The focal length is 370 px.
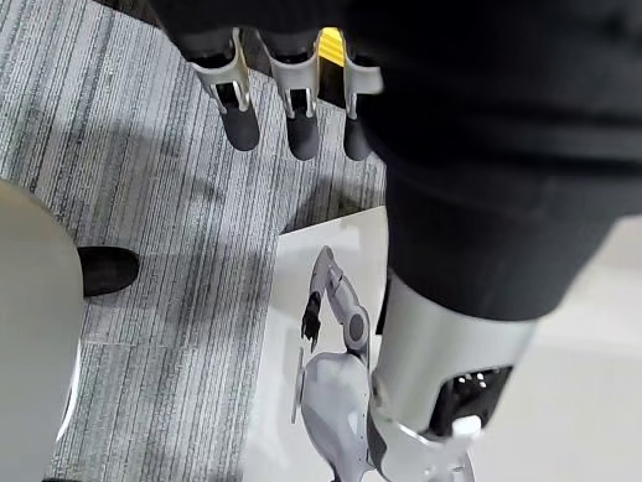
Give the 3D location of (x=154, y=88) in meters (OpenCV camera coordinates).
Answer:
(-0.266, -0.244, 0.616)

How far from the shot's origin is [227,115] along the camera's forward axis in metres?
0.169

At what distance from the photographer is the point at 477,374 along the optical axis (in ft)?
0.216

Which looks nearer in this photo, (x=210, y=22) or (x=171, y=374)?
(x=210, y=22)

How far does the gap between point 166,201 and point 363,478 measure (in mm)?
476

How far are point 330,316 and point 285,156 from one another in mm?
360

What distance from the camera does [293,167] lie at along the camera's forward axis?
27.28 inches

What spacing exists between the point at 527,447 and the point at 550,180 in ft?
0.699

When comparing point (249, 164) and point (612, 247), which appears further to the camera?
point (249, 164)

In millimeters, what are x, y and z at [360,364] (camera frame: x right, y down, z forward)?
(37, 117, 347)

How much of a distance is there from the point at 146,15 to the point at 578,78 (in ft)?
2.465

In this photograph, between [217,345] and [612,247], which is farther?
[217,345]

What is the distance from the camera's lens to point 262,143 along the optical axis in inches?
26.53

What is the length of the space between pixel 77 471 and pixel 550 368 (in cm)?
61.0

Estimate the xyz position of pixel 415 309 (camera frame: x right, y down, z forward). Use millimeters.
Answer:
(15, 11, 59)

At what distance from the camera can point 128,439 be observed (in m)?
0.536

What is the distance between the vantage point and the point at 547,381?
0.193 meters

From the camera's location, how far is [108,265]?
0.526 meters

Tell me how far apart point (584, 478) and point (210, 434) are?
533 mm

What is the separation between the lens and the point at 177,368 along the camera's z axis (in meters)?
0.567

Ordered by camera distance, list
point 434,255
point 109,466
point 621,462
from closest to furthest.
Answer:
point 434,255 < point 621,462 < point 109,466

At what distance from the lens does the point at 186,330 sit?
1.897ft

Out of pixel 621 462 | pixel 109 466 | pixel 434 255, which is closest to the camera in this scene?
pixel 434 255
